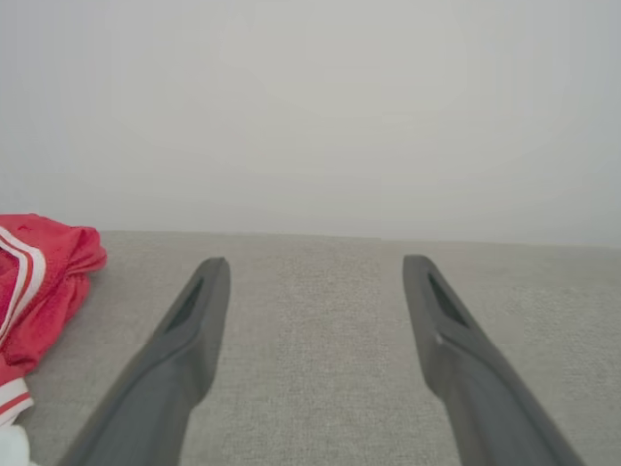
1. Determine whether the spot at 408,198 or the spot at 558,339 is closer to the camera.
spot at 558,339
2. The spot at 38,151 is how far from the camera? I need it in m. Leave out the unit.
0.571
3. depth check: the spot at 32,152 vs the spot at 39,445, which is farther
spot at 32,152
4. How much further from the camera does the spot at 121,69 appear to be than the spot at 254,322? I need it in m. Leave out the unit.
0.203
